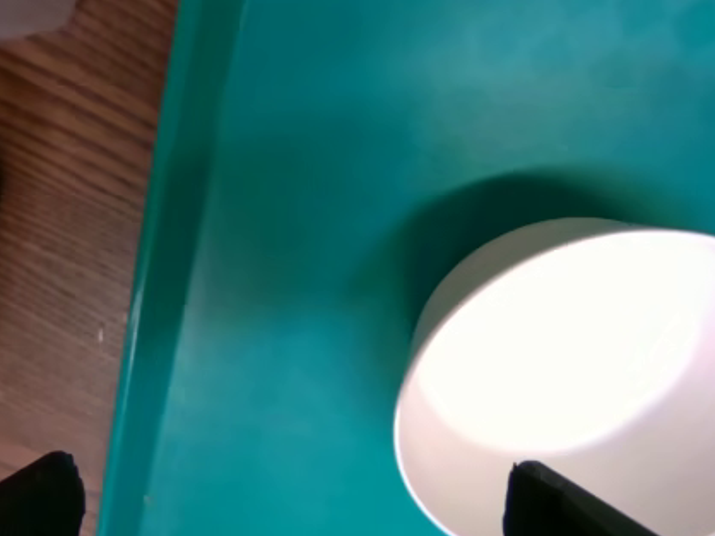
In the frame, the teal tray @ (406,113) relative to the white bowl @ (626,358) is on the left.
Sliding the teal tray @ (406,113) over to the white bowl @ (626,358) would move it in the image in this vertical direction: down.
